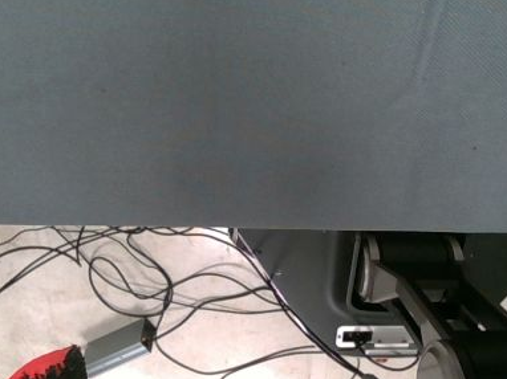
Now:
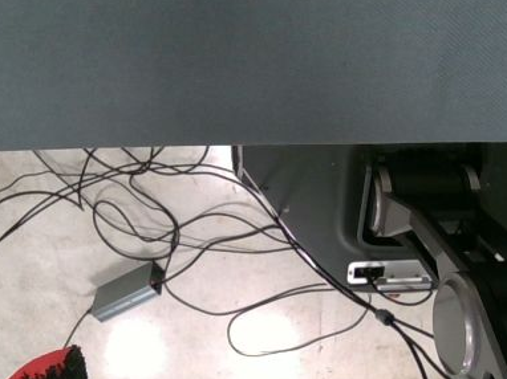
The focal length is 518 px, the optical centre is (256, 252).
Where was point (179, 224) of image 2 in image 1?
[173, 282]
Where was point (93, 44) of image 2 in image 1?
[123, 143]
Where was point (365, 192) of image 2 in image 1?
[354, 259]
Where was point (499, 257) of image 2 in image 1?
[481, 327]
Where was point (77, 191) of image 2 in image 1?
[76, 247]
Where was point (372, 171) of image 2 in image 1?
[361, 239]
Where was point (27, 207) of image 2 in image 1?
[26, 261]
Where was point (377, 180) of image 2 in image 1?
[366, 248]
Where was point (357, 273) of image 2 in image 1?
[346, 337]
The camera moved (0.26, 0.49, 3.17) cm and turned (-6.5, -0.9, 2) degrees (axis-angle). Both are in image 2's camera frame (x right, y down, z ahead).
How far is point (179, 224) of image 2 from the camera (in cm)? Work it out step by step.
Match in image 1: (173, 282)
Lens distortion: small
Without the rotation = (173, 282) rotated by (6.5, 0.9, -2) degrees = (181, 226)
Parallax in x = 181 - 179 = 2 px, too small to triangulate
Estimated depth ≈ 132.3 cm
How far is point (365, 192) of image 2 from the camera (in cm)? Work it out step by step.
Match in image 1: (354, 259)
Lens distortion: small
Without the rotation = (354, 259) rotated by (6.5, 0.9, -2) degrees = (362, 196)
Parallax in y = 196 - 192 = 4 px, too small to triangulate
Estimated depth ≈ 89.5 cm
